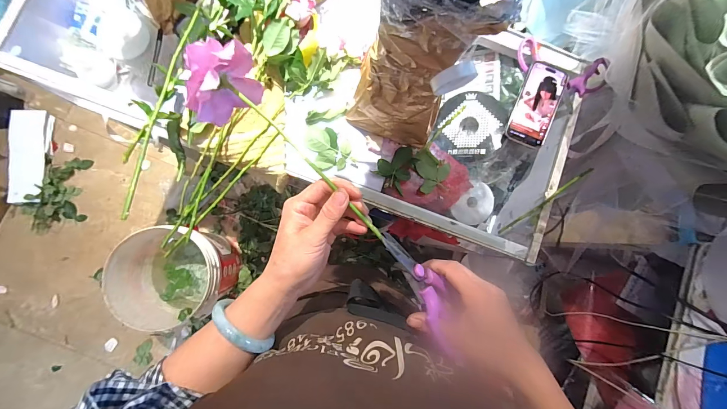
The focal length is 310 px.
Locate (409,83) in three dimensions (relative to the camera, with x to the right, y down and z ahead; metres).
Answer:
(0.061, -0.160, 0.415)

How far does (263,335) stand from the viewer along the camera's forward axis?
0.313 m

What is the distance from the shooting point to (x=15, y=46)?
0.528m

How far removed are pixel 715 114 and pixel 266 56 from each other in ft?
1.844

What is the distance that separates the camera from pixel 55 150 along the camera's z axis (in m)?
1.223

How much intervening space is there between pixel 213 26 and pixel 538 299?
1093mm

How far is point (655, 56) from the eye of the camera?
0.388m

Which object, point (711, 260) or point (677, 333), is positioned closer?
point (677, 333)

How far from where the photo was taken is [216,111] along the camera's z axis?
31.2 centimetres

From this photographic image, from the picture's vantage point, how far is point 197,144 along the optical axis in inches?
20.84

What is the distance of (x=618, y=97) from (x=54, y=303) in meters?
1.799

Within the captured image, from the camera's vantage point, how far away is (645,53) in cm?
40.5

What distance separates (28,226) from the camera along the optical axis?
1.183 meters

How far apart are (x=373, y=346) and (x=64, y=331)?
1457 millimetres

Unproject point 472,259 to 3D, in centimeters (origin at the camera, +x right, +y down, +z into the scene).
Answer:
(27.5, 13.8, 79.1)

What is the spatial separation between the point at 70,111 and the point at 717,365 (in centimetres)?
203.6

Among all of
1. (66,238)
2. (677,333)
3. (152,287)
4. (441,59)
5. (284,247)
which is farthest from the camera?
(66,238)

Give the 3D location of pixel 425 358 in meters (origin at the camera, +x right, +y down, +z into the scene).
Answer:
(0.055, 0.137, 0.279)

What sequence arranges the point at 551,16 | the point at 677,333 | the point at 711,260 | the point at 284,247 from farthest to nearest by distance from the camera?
the point at 551,16 → the point at 711,260 → the point at 677,333 → the point at 284,247

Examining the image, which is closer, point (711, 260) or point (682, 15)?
point (682, 15)

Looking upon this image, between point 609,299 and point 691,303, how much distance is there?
0.503 feet

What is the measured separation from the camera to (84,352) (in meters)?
1.173

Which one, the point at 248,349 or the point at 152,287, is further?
the point at 152,287
